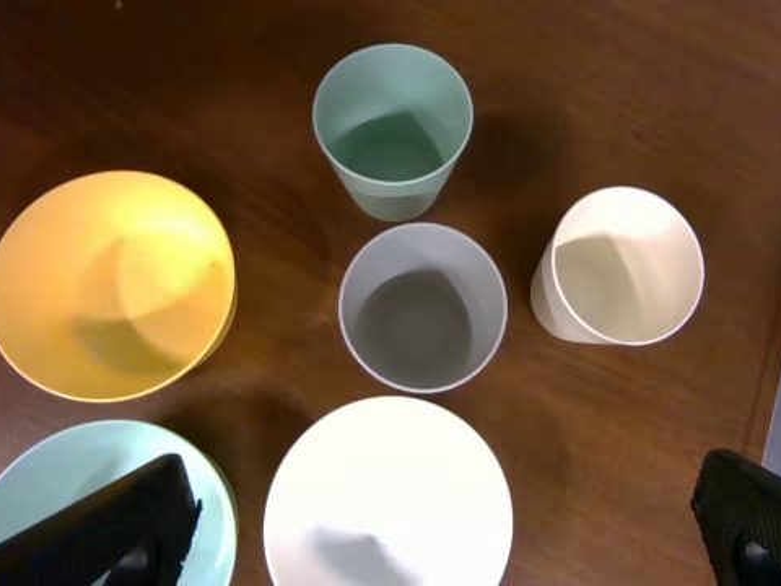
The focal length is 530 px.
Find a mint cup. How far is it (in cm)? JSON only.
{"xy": [392, 108], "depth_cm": 30.6}
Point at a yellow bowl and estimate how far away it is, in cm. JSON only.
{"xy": [111, 279], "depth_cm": 30.6}
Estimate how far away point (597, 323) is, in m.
0.32
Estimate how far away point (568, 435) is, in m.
0.32
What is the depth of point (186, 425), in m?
0.30
